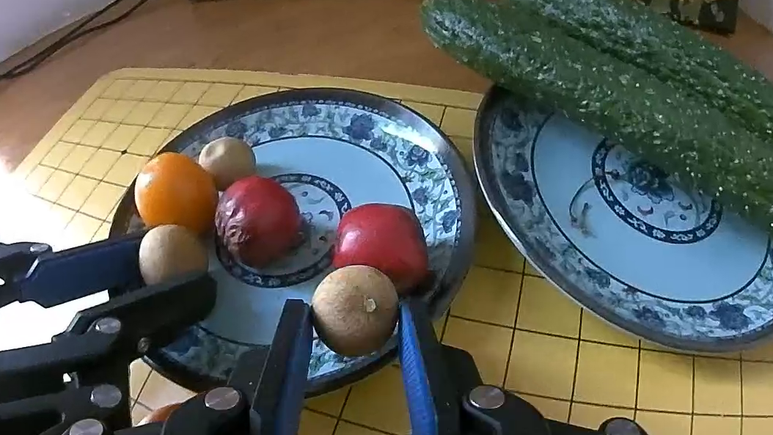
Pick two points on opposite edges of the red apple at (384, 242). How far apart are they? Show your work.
Real span: about 2.9 cm
Opposite edges: (339, 223), (428, 262)
Span in the image = sqrt((428 - 339)^2 + (262 - 223)^2) = 97 px
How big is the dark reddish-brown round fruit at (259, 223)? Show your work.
Real span: about 3.0 cm
Opposite edges: (232, 183), (281, 256)
Span in the image = sqrt((281 - 232)^2 + (256 - 183)^2) = 88 px
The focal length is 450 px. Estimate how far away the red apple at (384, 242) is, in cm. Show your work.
Depth = focal length * real span / span in the image = 450 * 2.9 / 97 = 13.5 cm
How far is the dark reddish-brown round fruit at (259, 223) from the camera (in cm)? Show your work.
Depth = focal length * real span / span in the image = 450 * 3.0 / 88 = 15.3 cm
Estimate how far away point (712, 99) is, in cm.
14.5
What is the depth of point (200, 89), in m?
0.256
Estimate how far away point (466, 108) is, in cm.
21.5
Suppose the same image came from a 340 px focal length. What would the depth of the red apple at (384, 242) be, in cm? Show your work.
Depth = focal length * real span / span in the image = 340 * 2.9 / 97 = 10.2 cm
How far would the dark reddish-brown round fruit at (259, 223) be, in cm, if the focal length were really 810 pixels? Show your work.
Depth = focal length * real span / span in the image = 810 * 3.0 / 88 = 27.6 cm
